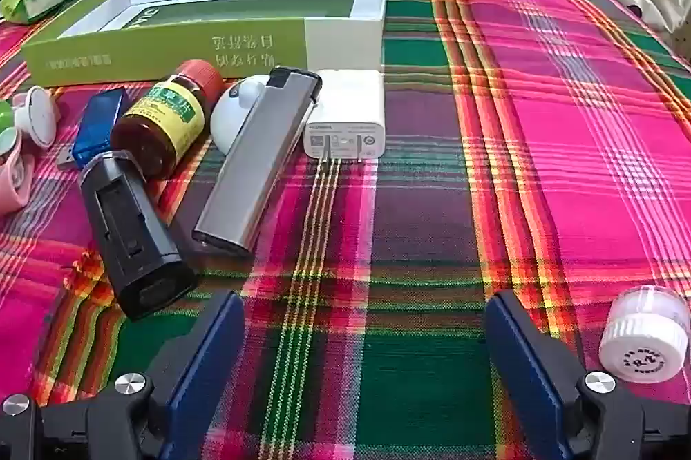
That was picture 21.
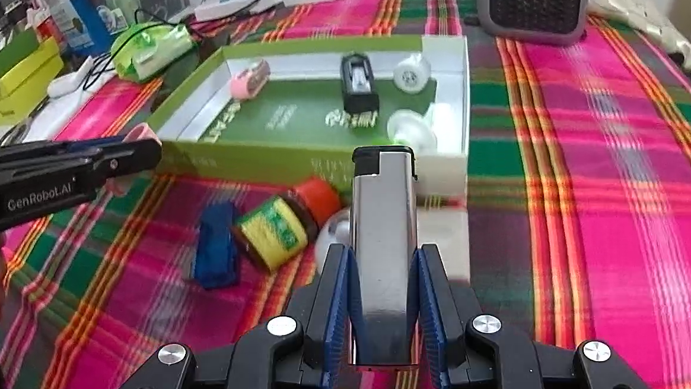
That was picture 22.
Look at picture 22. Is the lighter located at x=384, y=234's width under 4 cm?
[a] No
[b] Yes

b

